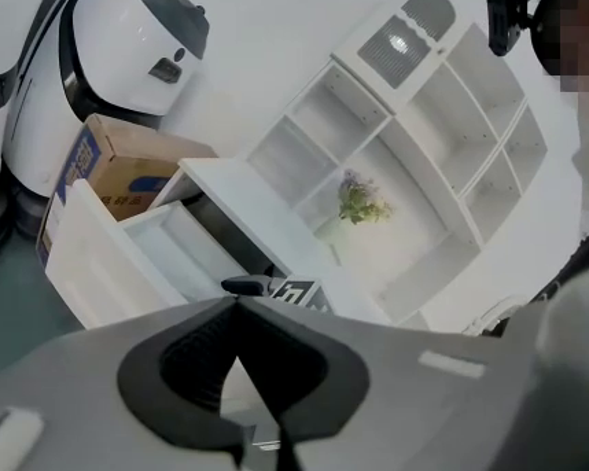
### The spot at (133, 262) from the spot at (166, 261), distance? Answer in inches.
approximately 11.1 in

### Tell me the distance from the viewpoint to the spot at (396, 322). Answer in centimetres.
approximately 93.6 cm

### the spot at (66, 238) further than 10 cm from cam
yep

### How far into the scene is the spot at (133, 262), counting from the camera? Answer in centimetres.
approximately 16.0 cm

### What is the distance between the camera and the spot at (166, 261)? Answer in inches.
approximately 16.1 in

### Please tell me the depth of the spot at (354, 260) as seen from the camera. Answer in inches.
approximately 42.3 in

